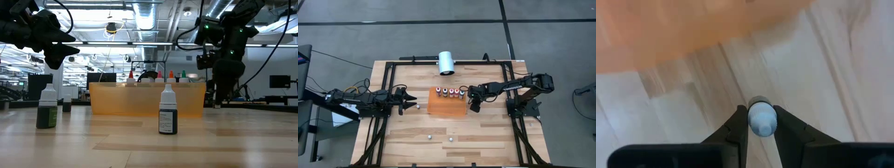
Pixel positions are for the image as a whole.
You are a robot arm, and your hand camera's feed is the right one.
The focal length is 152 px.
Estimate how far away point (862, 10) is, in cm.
12.5
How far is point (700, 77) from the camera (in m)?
0.131
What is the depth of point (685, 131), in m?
0.134
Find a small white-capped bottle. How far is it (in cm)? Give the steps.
Location: (762, 120)
Opposite edges: (748, 116), (776, 116)
Size in the image = 776 - 748 = 28 px
True size: about 1.6 cm
Depth = focal length * true size / size in the image = 152 * 1.6 / 28 = 8.7 cm
